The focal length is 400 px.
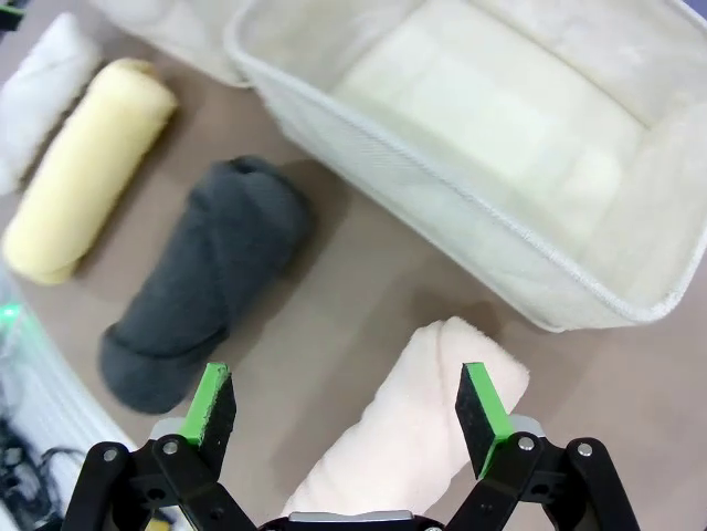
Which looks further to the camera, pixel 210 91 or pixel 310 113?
pixel 210 91

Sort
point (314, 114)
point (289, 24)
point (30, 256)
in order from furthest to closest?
point (30, 256) → point (289, 24) → point (314, 114)

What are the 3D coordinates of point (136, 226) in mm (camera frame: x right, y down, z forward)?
(-199, -43, 328)

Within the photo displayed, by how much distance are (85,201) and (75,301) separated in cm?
11.2

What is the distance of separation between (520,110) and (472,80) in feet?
0.154

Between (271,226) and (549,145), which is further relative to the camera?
(549,145)

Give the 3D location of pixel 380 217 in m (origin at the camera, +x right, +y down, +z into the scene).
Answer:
(0.020, -0.041, 0.297)

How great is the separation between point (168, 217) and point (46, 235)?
116 mm

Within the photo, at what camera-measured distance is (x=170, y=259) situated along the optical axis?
0.246 m

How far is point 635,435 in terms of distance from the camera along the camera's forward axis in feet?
0.823

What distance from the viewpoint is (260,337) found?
0.994ft

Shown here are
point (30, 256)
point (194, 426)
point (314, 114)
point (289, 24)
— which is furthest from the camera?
point (30, 256)

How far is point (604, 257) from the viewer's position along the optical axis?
23.7 centimetres

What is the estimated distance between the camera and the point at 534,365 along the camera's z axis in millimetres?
271

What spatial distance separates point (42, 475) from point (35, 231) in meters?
0.538

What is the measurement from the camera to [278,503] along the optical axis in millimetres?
290

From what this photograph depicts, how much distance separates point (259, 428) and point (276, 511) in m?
0.076

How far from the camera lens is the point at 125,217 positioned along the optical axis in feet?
1.087

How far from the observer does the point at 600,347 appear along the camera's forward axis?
26.4 centimetres

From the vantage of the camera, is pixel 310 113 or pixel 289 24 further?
pixel 289 24

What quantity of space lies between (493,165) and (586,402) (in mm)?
196

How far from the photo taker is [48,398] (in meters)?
0.502

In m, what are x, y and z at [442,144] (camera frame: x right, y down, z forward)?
(0.068, -0.099, 0.292)
